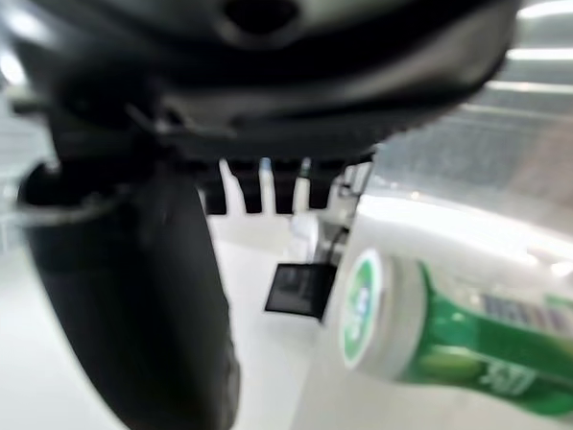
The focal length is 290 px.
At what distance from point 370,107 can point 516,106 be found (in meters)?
0.236

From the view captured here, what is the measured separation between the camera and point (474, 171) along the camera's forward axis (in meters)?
0.258

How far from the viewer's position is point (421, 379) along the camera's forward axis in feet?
0.352

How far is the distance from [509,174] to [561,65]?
0.070 meters

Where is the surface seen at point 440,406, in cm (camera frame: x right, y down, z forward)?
(11.9, 14.9, 22.6)

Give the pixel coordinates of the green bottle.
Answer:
[438, 333]

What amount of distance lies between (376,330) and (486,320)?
0.037 meters

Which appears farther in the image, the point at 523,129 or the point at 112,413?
the point at 523,129

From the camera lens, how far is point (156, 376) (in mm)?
67

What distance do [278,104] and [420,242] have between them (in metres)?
0.341

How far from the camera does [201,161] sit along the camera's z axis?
0.080 metres

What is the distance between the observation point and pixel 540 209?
17.5 centimetres

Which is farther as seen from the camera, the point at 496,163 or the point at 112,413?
the point at 496,163

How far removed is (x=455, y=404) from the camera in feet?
0.673

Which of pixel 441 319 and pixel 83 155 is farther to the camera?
pixel 441 319

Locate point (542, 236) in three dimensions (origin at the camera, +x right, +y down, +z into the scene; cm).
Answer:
(14.5, 1.2, 16.8)

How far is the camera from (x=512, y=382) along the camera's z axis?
9.9 centimetres

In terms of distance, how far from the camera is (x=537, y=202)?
0.179 m
